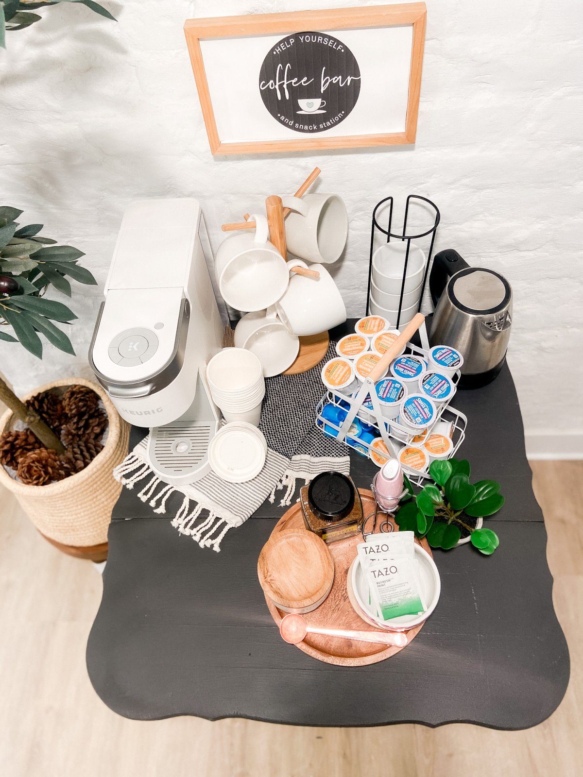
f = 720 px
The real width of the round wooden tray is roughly 224 millimeters.
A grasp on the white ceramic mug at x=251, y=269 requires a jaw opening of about 103 millimeters.
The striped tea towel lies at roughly 1051 millimeters from the camera.
